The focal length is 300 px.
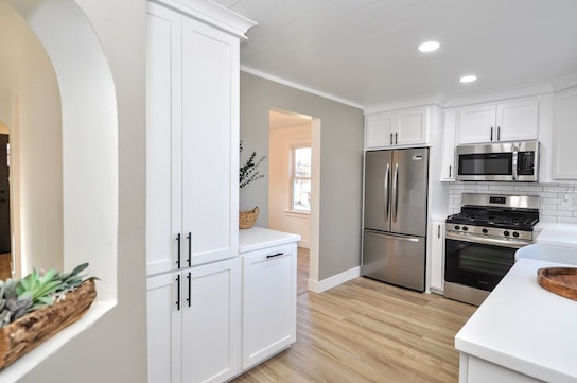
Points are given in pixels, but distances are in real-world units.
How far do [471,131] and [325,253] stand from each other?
91.0 inches

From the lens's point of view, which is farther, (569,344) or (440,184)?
(440,184)

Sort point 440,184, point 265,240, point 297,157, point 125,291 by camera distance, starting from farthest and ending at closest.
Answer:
point 297,157
point 440,184
point 265,240
point 125,291

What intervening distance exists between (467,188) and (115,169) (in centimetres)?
409

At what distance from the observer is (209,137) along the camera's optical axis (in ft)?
5.98

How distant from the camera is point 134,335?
3.92 ft

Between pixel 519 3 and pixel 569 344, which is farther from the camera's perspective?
pixel 519 3

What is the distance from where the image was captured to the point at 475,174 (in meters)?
3.59

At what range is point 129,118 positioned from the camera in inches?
45.8

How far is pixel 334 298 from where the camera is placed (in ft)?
11.6

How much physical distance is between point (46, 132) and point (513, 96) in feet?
13.9

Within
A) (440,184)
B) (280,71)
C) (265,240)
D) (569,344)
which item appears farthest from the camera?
(440,184)

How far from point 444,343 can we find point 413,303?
0.82 metres

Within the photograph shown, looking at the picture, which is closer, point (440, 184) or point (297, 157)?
point (440, 184)

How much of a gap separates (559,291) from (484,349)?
70cm

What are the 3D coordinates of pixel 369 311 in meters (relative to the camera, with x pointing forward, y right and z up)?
(3.25, 0.86, -1.27)

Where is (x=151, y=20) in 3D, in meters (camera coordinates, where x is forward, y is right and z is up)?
(1.55, -0.71, 0.88)

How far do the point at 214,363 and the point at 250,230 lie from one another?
3.35ft

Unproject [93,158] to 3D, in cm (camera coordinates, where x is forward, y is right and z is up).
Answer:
(119, -77, 13)

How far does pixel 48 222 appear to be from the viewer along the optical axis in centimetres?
170

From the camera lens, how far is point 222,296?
1929 mm

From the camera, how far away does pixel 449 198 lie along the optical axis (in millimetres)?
4111

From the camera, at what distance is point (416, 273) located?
12.4ft
